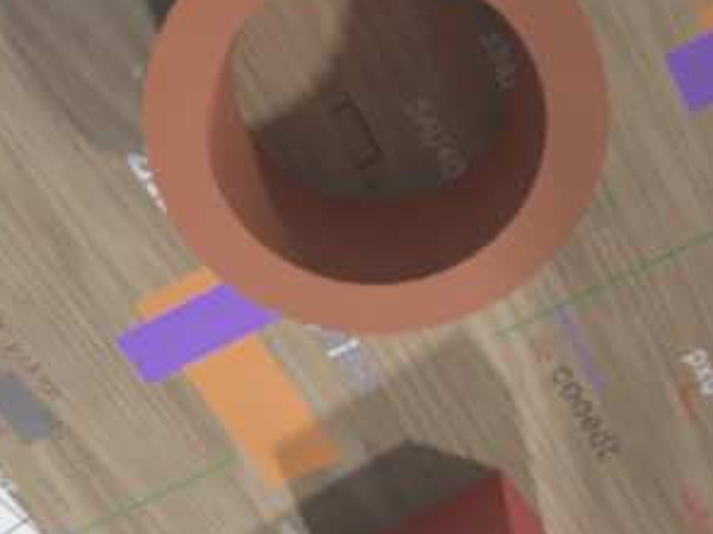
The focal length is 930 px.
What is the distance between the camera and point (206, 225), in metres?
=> Close to 0.215 metres.
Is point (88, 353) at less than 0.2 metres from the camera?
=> no
